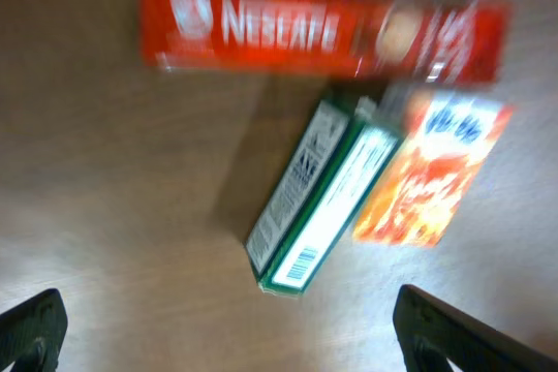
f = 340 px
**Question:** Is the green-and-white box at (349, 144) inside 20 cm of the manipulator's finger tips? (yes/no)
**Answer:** Yes.

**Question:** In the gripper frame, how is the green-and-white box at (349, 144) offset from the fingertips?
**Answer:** Right by 0.048 m, up by 0.028 m, forward by 0.058 m.

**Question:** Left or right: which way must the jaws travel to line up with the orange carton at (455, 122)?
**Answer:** Right.

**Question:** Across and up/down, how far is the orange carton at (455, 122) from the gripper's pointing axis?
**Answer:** Right by 0.095 m, up by 0.035 m.

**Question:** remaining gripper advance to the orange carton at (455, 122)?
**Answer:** About 0.068 m.

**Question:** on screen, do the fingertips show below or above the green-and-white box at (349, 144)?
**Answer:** Below.

